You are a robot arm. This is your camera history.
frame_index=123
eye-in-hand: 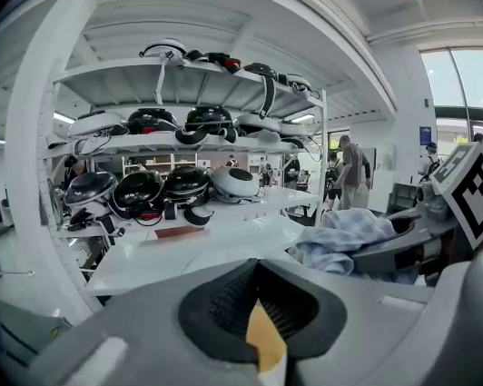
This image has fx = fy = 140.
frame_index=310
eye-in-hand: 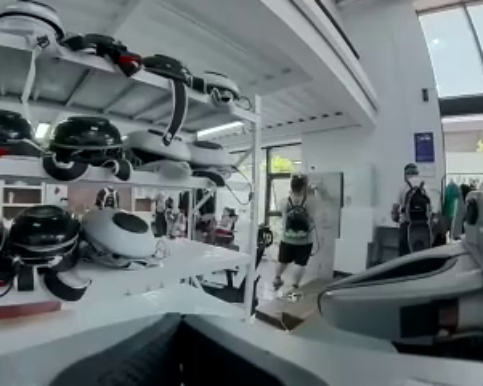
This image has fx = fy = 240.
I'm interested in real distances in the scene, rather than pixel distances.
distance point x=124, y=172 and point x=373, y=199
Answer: 380.0 cm
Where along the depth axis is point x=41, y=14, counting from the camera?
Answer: 53.7 cm
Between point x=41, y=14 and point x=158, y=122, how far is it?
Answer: 96.1 cm
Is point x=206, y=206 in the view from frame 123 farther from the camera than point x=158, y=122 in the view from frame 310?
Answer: no
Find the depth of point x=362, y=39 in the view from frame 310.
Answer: 370.7 cm
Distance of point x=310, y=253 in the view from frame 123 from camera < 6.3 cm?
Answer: no
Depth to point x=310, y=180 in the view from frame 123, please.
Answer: 448.6 cm
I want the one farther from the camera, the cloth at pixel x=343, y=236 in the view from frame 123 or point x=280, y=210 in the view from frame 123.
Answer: point x=280, y=210 in the view from frame 123
